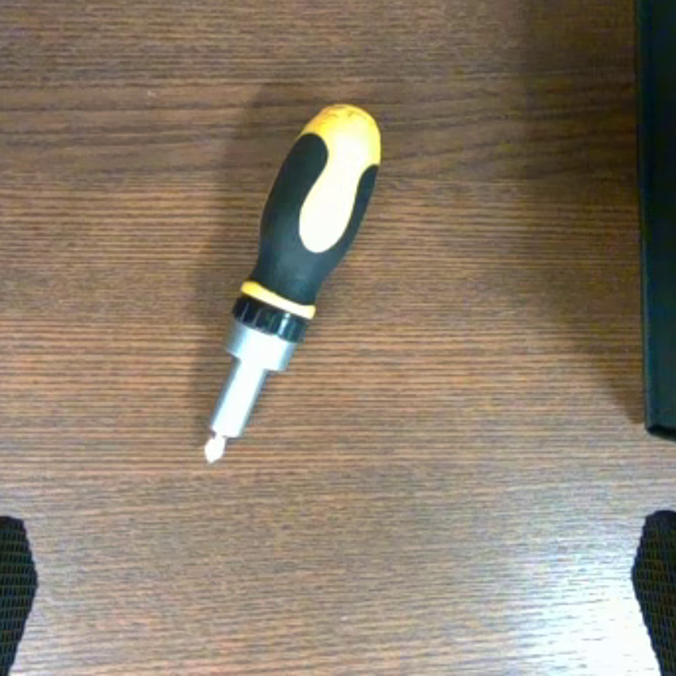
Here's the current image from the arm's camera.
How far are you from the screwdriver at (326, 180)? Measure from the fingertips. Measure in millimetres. Measured from the fingertips, the screwdriver is 122mm away.
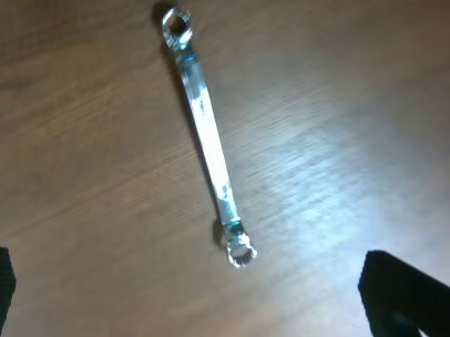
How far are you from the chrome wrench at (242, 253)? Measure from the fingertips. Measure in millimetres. Measured from the fingertips, the chrome wrench is 163mm away.
